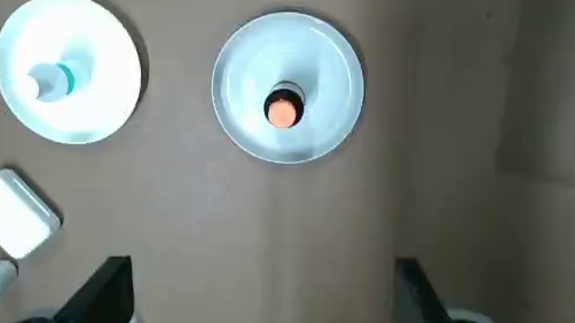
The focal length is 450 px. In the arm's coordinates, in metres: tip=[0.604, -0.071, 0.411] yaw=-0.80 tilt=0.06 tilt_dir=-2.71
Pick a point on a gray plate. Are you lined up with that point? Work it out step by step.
Gray plate: pixel (238, 127)
Spot straight below the gripper: (292, 115)
Gap right in the picture ~ -0.071 m
Gap up in the picture ~ -0.031 m
Picture right, in the arm's axes = (cos(yaw), sin(yaw)) = (cos(-0.80), sin(-0.80)) = (0.697, -0.717)
Picture up, in the arm's axes = (-sin(yaw), cos(yaw)) = (0.717, 0.697)
Move = gap right * picture right + gap up * picture up = -0.071 * (0.697, -0.717) + (-0.031) * (0.717, 0.697) = (-0.072, 0.029) m
Target = tip + move = (0.604, -0.071) + (-0.072, 0.029) = (0.532, -0.042) m
Distance to move = sqrt((-0.072)**2 + 0.029**2) = 0.078 m
Lined up (within 0.02 m)? 0.078 >= 0.02, so no
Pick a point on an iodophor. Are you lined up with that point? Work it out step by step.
Iodophor: pixel (284, 111)
Spot straight below the gripper: (292, 115)
Gap right in the picture ~ -0.009 m
Gap up in the picture ~ 0.004 m
Picture right, in the arm's axes = (cos(yaw), sin(yaw)) = (cos(-0.80), sin(-0.80)) = (0.697, -0.717)
Picture up, in the arm's axes = (-sin(yaw), cos(yaw)) = (0.717, 0.697)
Move = gap right * picture right + gap up * picture up = -0.009 * (0.697, -0.717) + 0.004 * (0.717, 0.697) = (-0.003, 0.009) m
Target = tip + move = (0.604, -0.071) + (-0.003, 0.009) = (0.601, -0.062) m
Distance to move = sqrt((-0.003)**2 + 0.009**2) = 0.009 m
Lined up (within 0.02 m)? 0.009 < 0.02, so yes
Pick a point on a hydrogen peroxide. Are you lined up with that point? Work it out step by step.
Hydrogen peroxide: pixel (50, 83)
Spot straight below the gripper: (292, 115)
Gap right in the picture ~ -0.277 m
Gap up in the picture ~ 0.032 m
Picture right, in the arm's axes = (cos(yaw), sin(yaw)) = (cos(-0.80), sin(-0.80)) = (0.697, -0.717)
Picture up, in the arm's axes = (-sin(yaw), cos(yaw)) = (0.717, 0.697)
Move = gap right * picture right + gap up * picture up = -0.277 * (0.697, -0.717) + 0.032 * (0.717, 0.697) = (-0.170, 0.221) m
Target = tip + move = (0.604, -0.071) + (-0.170, 0.221) = (0.434, 0.150) m
Distance to move = sqrt((-0.170)**2 + 0.221**2) = 0.279 m
Lined up (within 0.02 m)? 0.279 >= 0.02, so no
